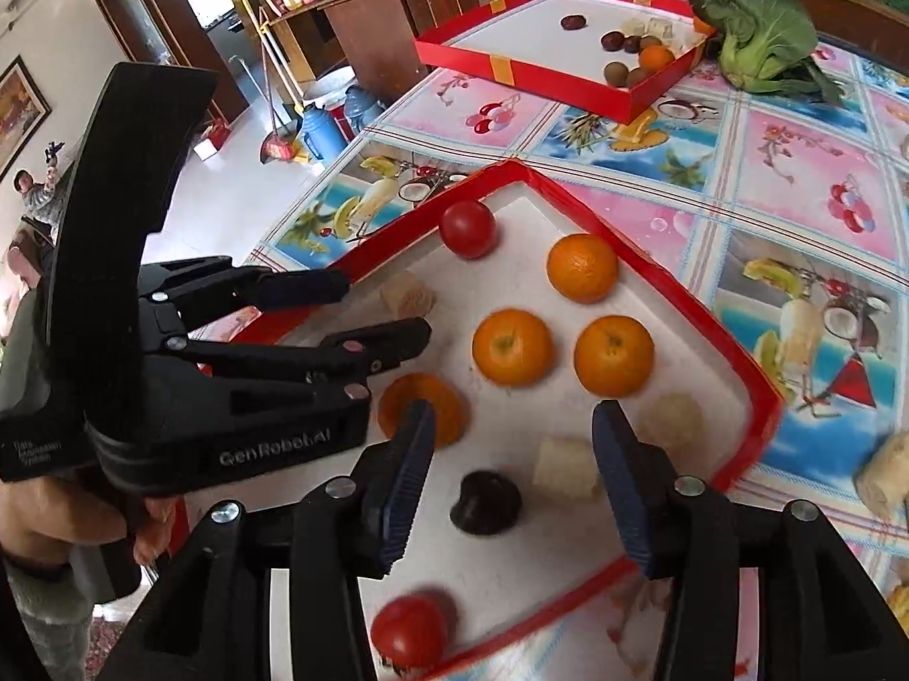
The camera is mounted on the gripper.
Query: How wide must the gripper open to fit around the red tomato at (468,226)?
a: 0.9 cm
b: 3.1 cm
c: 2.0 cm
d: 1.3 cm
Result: b
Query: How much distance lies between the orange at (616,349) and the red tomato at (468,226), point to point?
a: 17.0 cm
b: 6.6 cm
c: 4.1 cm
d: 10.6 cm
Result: d
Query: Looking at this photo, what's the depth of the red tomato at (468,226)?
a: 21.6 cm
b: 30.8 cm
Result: a
